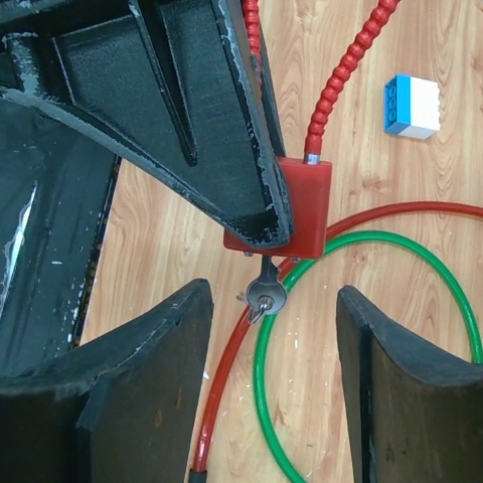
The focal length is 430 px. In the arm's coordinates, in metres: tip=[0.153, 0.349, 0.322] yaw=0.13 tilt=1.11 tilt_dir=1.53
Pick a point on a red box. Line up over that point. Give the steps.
Red box: at (307, 176)
Spot straight below the gripper: (271, 291)
Gap right in the picture ~ 0.003 m
Gap up in the picture ~ 0.033 m
Picture right, in the arm's axes = (cos(yaw), sin(yaw)) = (cos(0.13), sin(0.13)) = (0.992, 0.130)
Picture up, in the arm's axes = (-sin(yaw), cos(yaw)) = (-0.130, 0.992)
Move = gap right * picture right + gap up * picture up = 0.003 * (0.992, 0.130) + 0.033 * (-0.130, 0.992) = (-0.001, 0.033) m
Target = tip + move = (0.153, 0.349) + (-0.001, 0.033) = (0.152, 0.382) m
Length of the move = sqrt((-0.001)**2 + 0.033**2) = 0.033 m
Lined up before the move (within 0.02 m)? 0.033 >= 0.02, so no
